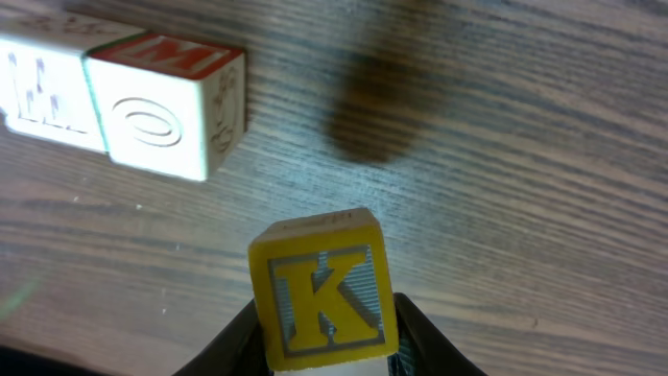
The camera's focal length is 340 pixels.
Prompt: Identify the one closer to the camera: point (628, 225) or point (176, 206).
Response: point (628, 225)

Prompt: Find the depth of point (157, 56). Answer in cm.
Response: 8.8 cm

Prompt: From this vantage point, how far off is point (173, 183), in cm?
Response: 14.0 cm

Prompt: Between point (628, 225) and point (590, 112), how far is it, in cm?
Response: 4.9 cm

